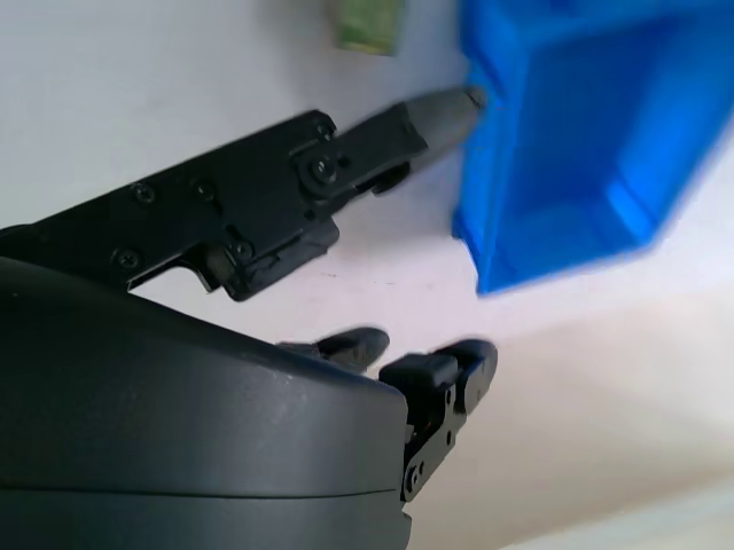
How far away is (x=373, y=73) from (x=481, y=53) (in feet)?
0.214

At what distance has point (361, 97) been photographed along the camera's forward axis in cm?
28.8

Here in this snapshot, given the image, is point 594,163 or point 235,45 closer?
point 235,45

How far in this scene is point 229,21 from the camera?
0.238 meters

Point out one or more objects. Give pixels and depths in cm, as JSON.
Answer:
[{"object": "tray", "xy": [595, 125], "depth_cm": 35.2}]

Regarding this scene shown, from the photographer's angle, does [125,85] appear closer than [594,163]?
Yes

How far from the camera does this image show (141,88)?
25.0 cm

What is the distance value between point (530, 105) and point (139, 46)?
25.5 cm

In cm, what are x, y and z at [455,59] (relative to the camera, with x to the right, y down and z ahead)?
(4.9, -13.3, 27.5)

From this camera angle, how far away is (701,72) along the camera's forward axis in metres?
0.285

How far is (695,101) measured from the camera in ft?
0.974

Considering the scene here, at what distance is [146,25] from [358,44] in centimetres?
11.0

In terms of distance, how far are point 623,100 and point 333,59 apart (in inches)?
8.81

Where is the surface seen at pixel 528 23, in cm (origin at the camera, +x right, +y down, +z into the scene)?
(7.3, -12.2, 21.5)

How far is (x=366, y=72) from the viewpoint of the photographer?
0.275 metres

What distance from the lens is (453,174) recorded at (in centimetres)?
34.7

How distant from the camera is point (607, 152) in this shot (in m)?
0.379
